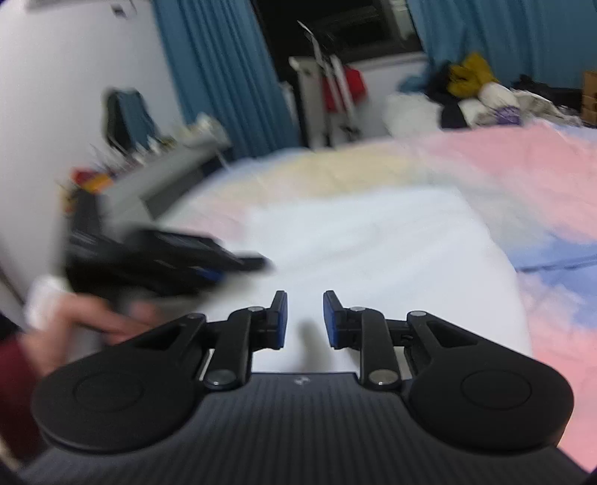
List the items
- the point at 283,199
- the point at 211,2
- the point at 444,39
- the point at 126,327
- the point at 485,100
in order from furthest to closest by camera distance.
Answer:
1. the point at 211,2
2. the point at 444,39
3. the point at 485,100
4. the point at 283,199
5. the point at 126,327

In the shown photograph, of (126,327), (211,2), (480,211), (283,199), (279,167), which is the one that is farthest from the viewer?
(211,2)

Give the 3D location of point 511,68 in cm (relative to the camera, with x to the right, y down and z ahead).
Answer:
(120.3, -95.8, 104.9)

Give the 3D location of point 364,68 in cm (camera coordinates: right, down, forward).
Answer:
(37.6, -100.7, 146.1)

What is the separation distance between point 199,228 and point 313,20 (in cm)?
176.2

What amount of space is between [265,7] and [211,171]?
54.86 inches

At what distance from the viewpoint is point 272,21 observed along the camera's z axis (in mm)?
1575

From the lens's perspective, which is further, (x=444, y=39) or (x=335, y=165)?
(x=444, y=39)

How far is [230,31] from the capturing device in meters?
1.53

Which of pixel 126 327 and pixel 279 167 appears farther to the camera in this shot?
pixel 279 167

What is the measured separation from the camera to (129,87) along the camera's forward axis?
152.6 cm

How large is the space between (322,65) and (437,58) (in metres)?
0.63

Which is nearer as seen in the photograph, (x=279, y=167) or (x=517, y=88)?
(x=279, y=167)

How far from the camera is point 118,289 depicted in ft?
0.68

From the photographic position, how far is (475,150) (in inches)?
17.40

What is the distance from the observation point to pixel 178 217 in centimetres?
65.1

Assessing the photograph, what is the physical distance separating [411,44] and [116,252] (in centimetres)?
185.3

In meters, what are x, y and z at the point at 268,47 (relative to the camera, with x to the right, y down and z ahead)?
(-0.241, -1.283, 1.607)

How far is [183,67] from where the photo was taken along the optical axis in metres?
1.78

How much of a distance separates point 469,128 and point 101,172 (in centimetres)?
181.3

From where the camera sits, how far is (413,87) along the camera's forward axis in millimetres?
1235

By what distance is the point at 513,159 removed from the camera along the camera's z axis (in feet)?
1.27

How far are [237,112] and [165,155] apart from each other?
2.269ft
